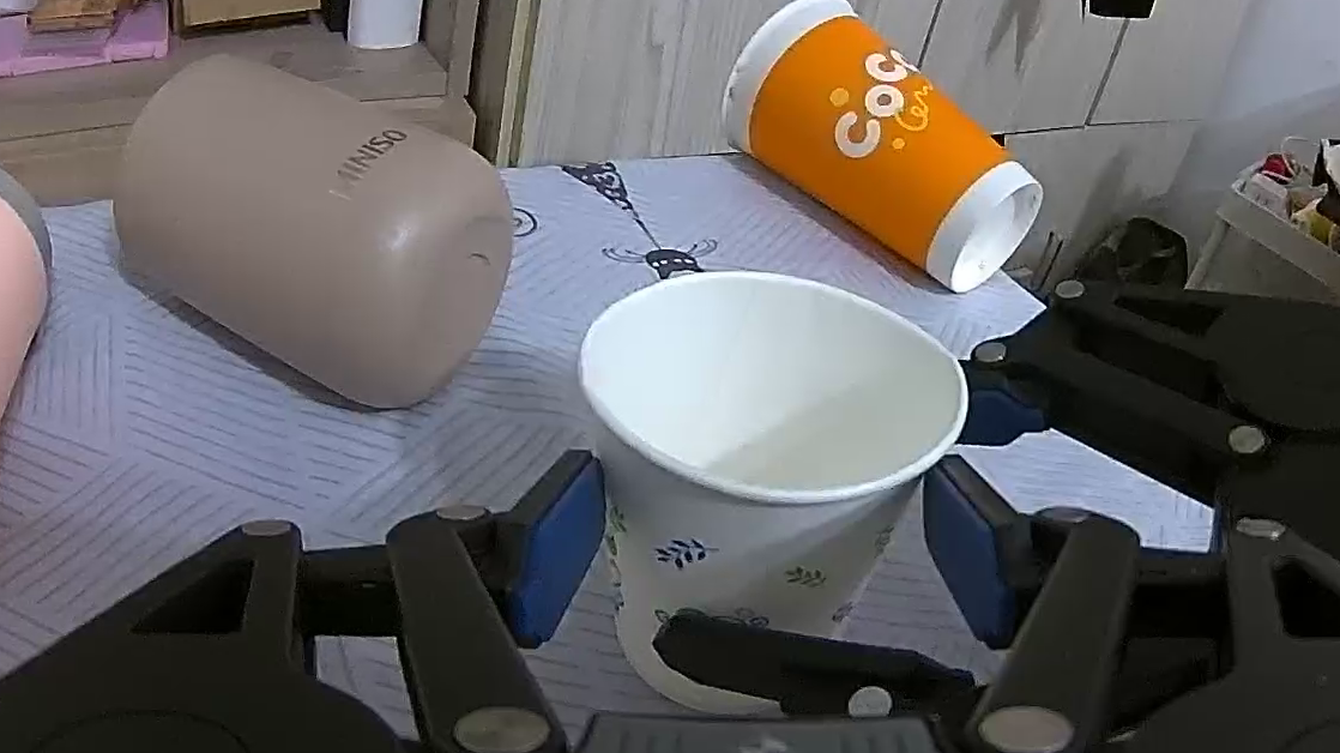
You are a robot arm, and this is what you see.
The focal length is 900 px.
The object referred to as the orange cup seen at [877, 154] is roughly 150 mm long.
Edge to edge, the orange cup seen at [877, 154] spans 70 mm.
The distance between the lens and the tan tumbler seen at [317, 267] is 196 mm.
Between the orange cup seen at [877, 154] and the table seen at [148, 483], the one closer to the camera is the table.
